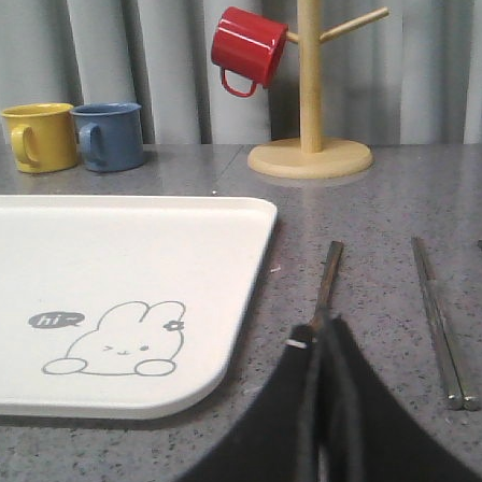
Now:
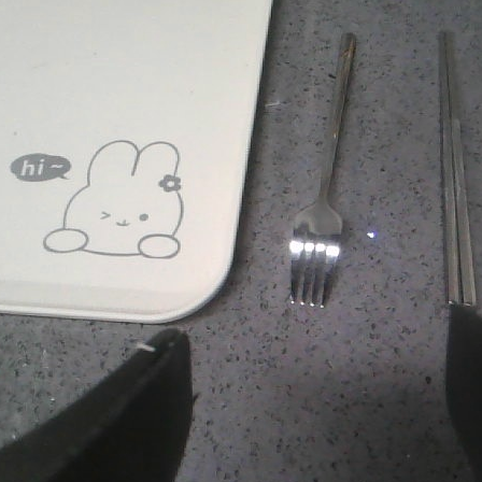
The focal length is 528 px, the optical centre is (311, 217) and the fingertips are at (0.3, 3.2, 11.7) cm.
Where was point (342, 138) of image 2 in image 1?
[334, 296]
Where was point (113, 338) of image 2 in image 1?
[92, 441]
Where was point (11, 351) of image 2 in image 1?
out of view
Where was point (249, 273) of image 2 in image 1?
[242, 388]
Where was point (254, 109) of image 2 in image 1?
[255, 279]
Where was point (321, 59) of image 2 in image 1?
[314, 255]
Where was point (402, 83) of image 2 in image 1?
[384, 265]
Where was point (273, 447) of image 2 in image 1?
out of view
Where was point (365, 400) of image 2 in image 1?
out of view
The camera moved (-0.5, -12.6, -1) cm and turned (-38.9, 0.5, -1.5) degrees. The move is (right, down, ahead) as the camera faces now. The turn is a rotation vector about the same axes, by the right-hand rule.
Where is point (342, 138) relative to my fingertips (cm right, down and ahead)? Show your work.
Match in image 1: (334, 296)
Lens distortion: small
Corrected for the turn = (334, 296) rotated by (38.9, -0.5, 1.5) degrees = (335, -92)
Parallax in y = -92 − 138 = -230 px
Pixels from centre = -92 − 217 = -309 px
Depth = (focal length × move down − pixels from centre × move ahead) / parallax = (528 × (-12.6) − (-309) × (-1)) / (-230) = (-6652.8 − 309) / (-230) = -6961.8 / (-230) = 30.3 cm
Right of the camera = (x − centre x) × depth / focal length = (342 − 311) × 30.3 / 528 = 1.8 cm
Down from the camera = (y − centre y) × depth / focal length = (138 − 217) × 30.3 / 528 = -4.5 cm
From the fingertips = (right, down, depth) − fingertips = (1.8, -4.5, 30.3) − (0.3, 3.2, 11.7) = (1.5, -7.7, 18.6) cm
If I closed now, would that point be between the fingertips? no
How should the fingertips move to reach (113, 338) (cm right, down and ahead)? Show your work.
Match in image 1: (92, 441)
Lens distortion: small
Corrected for the turn = (92, 441) rotated by (38.9, -0.5, 1.5) degrees = (94, 61)
Parallax in y = 61 − 338 = -277 px
Pixels from centre = 61 − 217 = -156 px
Depth = (focal length × move down − pixels from centre × move ahead) / parallax = (528 × (-12.6) − (-156) × (-1)) / (-277) = (-6652.8 − 156) / (-277) = -6808.8 / (-277) = 24.6 cm
Right of the camera = (x − centre x) × depth / focal length = (113 − 311) × 24.6 / 528 = -9.2 cm
Down from the camera = (y − centre y) × depth / focal length = (338 − 217) × 24.6 / 528 = 5.6 cm
From the fingertips = (right, down, depth) − fingertips = (-9.2, 5.6, 24.6) − (0.3, 3.2, 11.7) = (-9.5, 2.4, 12.9) cm
If I closed now, would that point be between the fingertips? no
